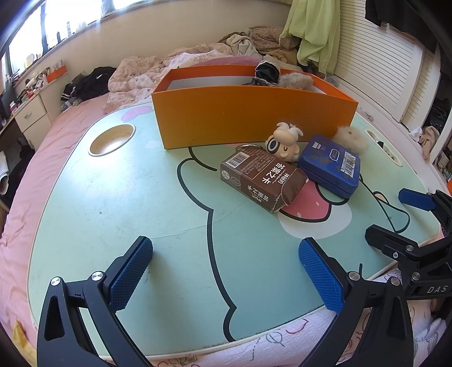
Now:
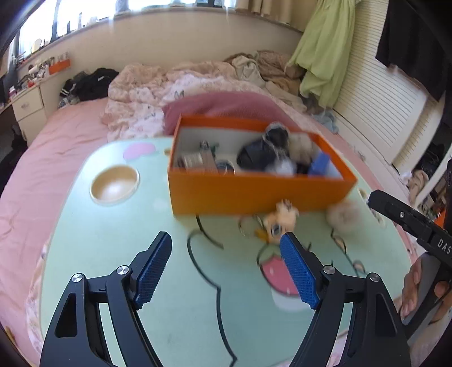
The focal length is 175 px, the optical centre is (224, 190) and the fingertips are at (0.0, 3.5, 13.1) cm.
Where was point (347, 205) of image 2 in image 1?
[353, 128]
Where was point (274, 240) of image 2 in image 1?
[274, 157]
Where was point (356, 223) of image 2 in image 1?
[367, 144]
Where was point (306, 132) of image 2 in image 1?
[299, 72]
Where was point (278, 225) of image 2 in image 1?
[276, 141]
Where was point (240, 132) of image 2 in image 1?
[229, 76]
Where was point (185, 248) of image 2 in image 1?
[175, 175]
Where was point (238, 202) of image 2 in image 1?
[228, 122]
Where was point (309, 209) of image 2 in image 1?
[314, 135]
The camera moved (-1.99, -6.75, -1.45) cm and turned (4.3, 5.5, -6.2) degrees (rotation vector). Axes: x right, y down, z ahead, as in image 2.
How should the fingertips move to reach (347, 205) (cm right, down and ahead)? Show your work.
Match in image 1: (353, 128)
Lens distortion: too large to triangulate
Estimated depth ≈ 18.7 cm
Right of the camera ≈ 16.0 cm
Down from the camera ≈ 2.0 cm
From the fingertips = (right, down, depth) - fingertips = (16.0, 2.0, 18.7) - (0.0, 3.5, 13.1) = (16.0, -1.5, 5.6) cm
Between the fingers? no
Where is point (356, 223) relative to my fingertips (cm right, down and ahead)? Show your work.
Match in image 1: (367, 144)
Lens distortion: too large to triangulate
Estimated depth ≈ 18.5 cm
Right of the camera ≈ 17.9 cm
Down from the camera ≈ 4.5 cm
From the fingertips = (right, down, depth) - fingertips = (17.9, 4.5, 18.5) - (0.0, 3.5, 13.1) = (17.9, 1.0, 5.4) cm
Between the fingers? no
